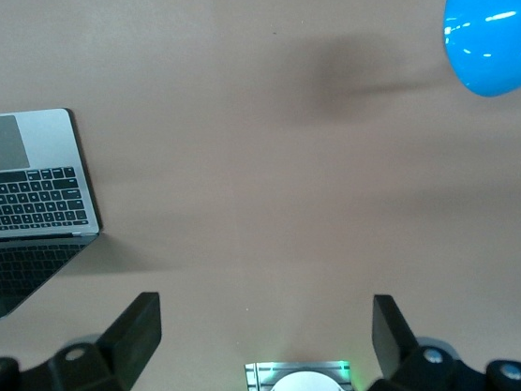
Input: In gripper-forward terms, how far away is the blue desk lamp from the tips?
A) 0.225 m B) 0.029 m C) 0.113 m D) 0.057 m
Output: C
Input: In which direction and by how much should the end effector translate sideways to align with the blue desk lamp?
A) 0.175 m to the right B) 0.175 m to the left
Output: A
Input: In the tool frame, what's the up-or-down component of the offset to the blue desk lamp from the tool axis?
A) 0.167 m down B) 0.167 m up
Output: B
